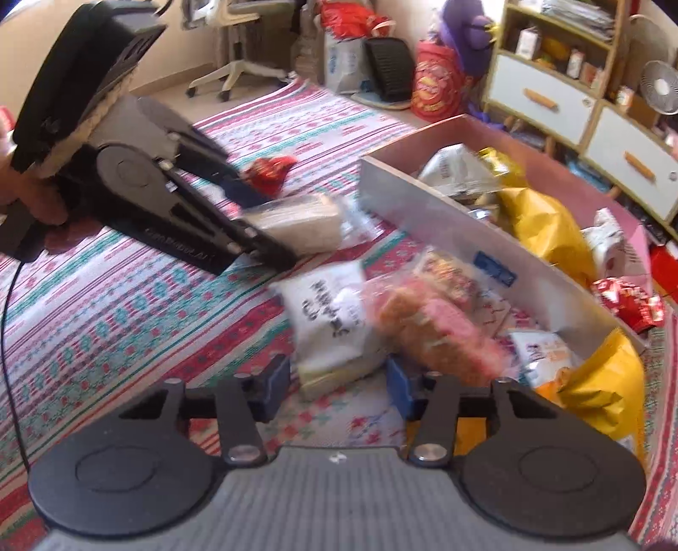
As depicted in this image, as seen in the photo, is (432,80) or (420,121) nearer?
(432,80)

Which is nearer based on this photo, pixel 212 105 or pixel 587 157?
pixel 587 157

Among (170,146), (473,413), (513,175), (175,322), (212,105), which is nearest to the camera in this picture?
(473,413)

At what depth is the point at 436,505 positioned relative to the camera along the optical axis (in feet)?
0.14

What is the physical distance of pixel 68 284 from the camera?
0.642 feet

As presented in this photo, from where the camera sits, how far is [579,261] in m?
0.18

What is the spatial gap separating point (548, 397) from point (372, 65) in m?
1.41

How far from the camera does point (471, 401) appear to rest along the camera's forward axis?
84 mm

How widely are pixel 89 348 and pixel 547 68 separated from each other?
1.22m

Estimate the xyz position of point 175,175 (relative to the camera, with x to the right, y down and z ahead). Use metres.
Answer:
(-0.083, -0.058, 0.139)

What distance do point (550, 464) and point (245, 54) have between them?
2.06 metres

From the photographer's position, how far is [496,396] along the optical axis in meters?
0.08

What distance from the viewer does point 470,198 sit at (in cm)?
23.3

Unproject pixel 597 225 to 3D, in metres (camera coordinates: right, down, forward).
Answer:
(0.231, -0.056, 0.203)

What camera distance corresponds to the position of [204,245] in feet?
0.45

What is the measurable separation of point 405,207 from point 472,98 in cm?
123.1

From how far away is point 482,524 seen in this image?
0.04 m

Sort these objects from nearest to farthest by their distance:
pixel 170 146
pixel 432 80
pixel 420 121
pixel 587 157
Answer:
pixel 170 146 → pixel 587 157 → pixel 432 80 → pixel 420 121

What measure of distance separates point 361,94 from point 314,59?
37.4 centimetres

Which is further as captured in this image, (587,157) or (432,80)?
(432,80)

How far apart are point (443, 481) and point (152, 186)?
0.15 meters

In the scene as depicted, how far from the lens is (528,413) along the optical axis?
0.07 meters

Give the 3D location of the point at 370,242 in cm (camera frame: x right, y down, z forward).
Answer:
(2.5, -3.5, 23.5)
